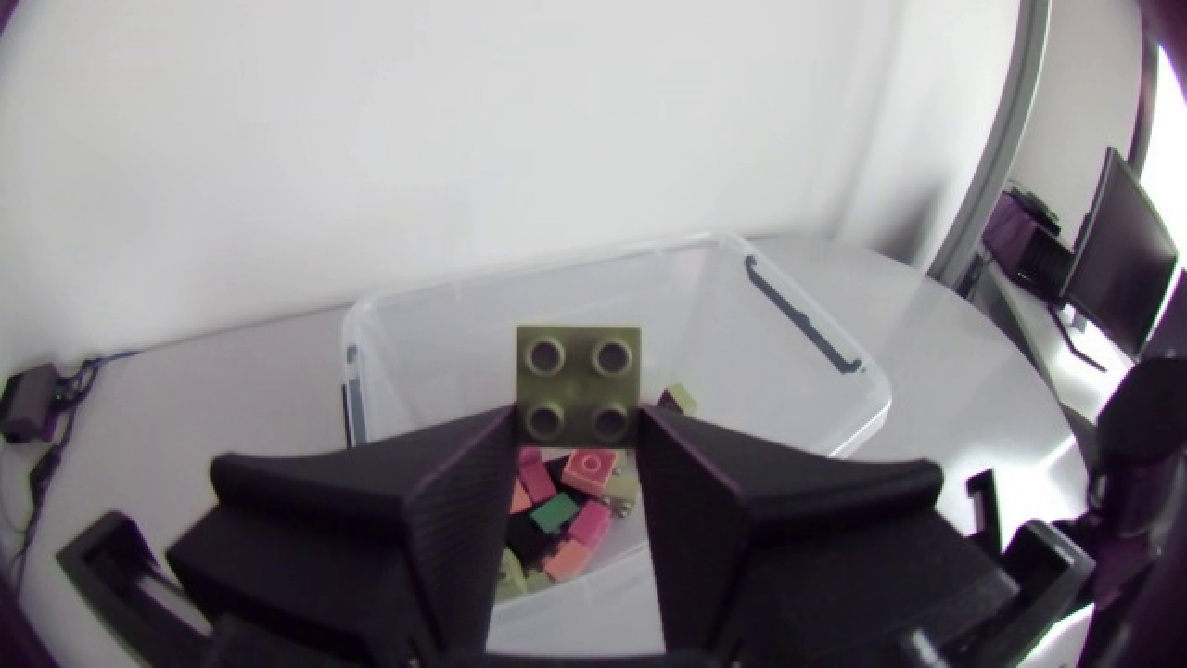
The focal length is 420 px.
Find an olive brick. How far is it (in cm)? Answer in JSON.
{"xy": [577, 385], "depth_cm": 10.0}
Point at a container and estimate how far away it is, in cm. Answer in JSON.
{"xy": [779, 307], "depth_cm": 28.0}
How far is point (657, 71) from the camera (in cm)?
43.6
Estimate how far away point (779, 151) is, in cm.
58.3
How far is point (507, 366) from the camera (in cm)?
29.1
